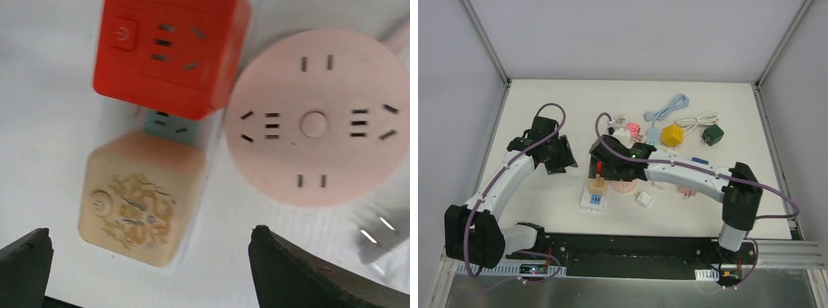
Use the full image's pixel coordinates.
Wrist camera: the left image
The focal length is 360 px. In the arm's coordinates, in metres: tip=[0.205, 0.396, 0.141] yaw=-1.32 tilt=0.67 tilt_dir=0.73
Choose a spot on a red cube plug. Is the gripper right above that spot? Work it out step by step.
Red cube plug: pixel (166, 41)
Going straight down, the gripper lands at: (177, 206)
Gap right in the picture ≈ -0.005 m
Gap up in the picture ≈ 0.077 m
Picture right, in the arm's axes = (cos(yaw), sin(yaw)) = (cos(-1.32), sin(-1.32)) = (0.248, -0.969)
Picture up, in the arm's axes = (-sin(yaw), cos(yaw)) = (0.969, 0.248)
Move = gap right × picture right + gap up × picture up = -0.005 × (0.248, -0.969) + 0.077 × (0.969, 0.248) = (0.073, 0.024) m
Goal = tip + move = (0.205, 0.396) + (0.073, 0.024) = (0.278, 0.420) m
Length of the move = √(0.073² + 0.024²) = 0.077 m
Lined up (within 0.02 m)? 0.077 ≥ 0.02, so no
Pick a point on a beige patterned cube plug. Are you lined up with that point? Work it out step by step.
Beige patterned cube plug: pixel (140, 198)
Going straight down, the gripper lands at: (177, 206)
Gap right in the picture ≈ -0.019 m
Gap up in the picture ≈ 0.004 m
Picture right, in the arm's axes = (cos(yaw), sin(yaw)) = (cos(-1.32), sin(-1.32)) = (0.248, -0.969)
Picture up, in the arm's axes = (-sin(yaw), cos(yaw)) = (0.969, 0.248)
Move = gap right × picture right + gap up × picture up = -0.019 × (0.248, -0.969) + 0.004 × (0.969, 0.248) = (-0.001, 0.019) m
Goal = tip + move = (0.205, 0.396) + (-0.001, 0.019) = (0.204, 0.415) m
Length of the move = √((-0.001)² + 0.019²) = 0.019 m
Lined up (within 0.02 m)? 0.019 < 0.02, so yes
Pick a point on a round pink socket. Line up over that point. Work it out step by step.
Round pink socket: pixel (320, 117)
Going straight down, the gripper lands at: (177, 206)
Gap right in the picture ≈ 0.064 m
Gap up in the picture ≈ 0.039 m
Picture right, in the arm's axes = (cos(yaw), sin(yaw)) = (cos(-1.32), sin(-1.32)) = (0.248, -0.969)
Picture up, in the arm's axes = (-sin(yaw), cos(yaw)) = (0.969, 0.248)
Move = gap right × picture right + gap up × picture up = 0.064 × (0.248, -0.969) + 0.039 × (0.969, 0.248) = (0.054, -0.052) m
Goal = tip + move = (0.205, 0.396) + (0.054, -0.052) = (0.259, 0.344) m
Length of the move = √(0.054² + (-0.052)²) = 0.075 m
Lined up to begin with (within 0.02 m)? 0.075 ≥ 0.02, so no
